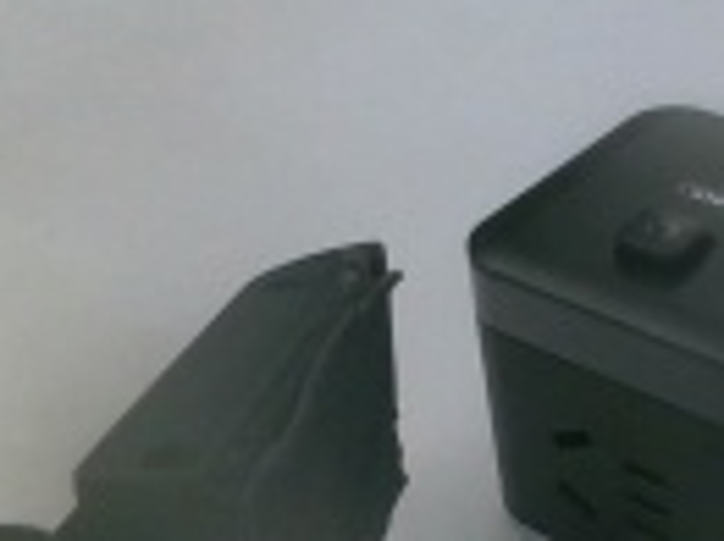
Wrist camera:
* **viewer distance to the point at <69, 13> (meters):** 0.443
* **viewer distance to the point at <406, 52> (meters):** 0.381
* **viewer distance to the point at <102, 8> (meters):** 0.446
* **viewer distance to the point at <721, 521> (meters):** 0.172
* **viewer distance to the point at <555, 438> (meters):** 0.190
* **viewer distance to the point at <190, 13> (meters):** 0.429
